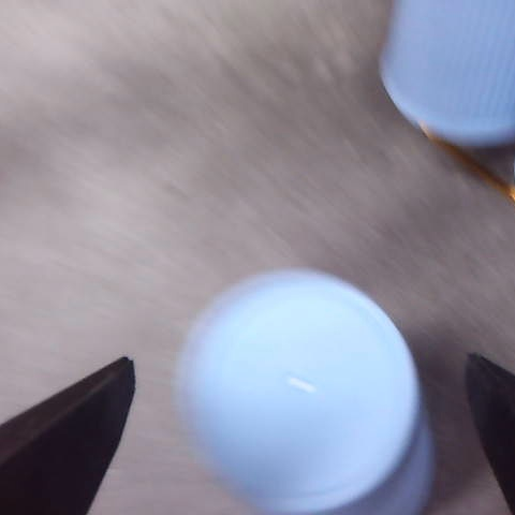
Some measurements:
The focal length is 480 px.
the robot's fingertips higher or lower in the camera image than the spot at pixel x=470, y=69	Lower.
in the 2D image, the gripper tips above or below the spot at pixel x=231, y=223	Below.
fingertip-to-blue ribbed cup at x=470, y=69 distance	14.7cm.
